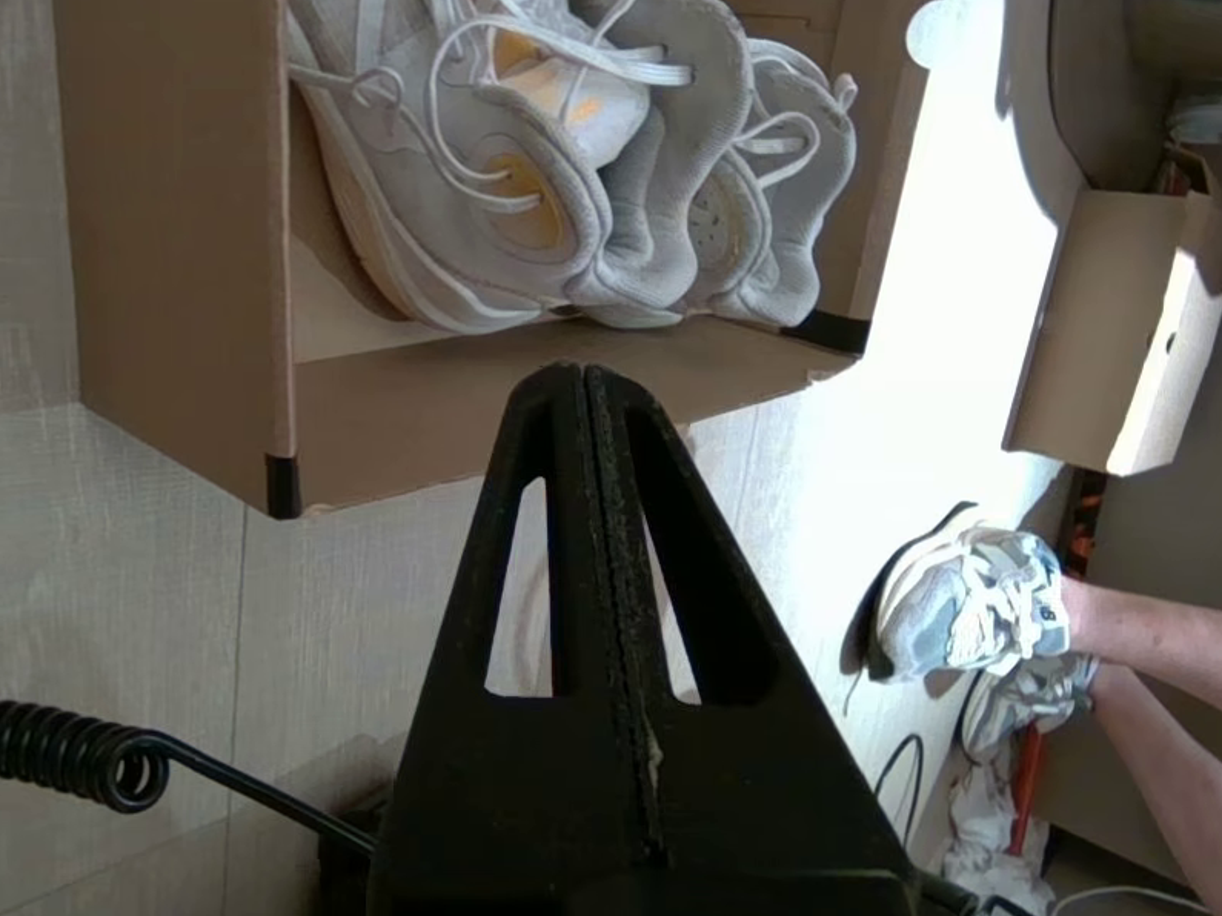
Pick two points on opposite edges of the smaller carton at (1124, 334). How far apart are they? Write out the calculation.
Actual size ≈ 26.3 cm
Edges: (1087, 469), (1163, 195)
Size in pixels = √((1163 - 1087)² + (469 - 195)²) = 284 px
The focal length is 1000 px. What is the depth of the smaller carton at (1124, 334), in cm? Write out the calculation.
Distance = focal length × actual size / size in pixels = 1000 × 26.3 / 284 = 92.6 cm
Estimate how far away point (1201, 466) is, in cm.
113.3
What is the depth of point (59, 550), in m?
0.31
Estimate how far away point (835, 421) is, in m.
0.69
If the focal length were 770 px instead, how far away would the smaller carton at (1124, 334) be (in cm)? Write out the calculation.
Distance = focal length × actual size / size in pixels = 770 × 26.3 / 284 = 71.3 cm
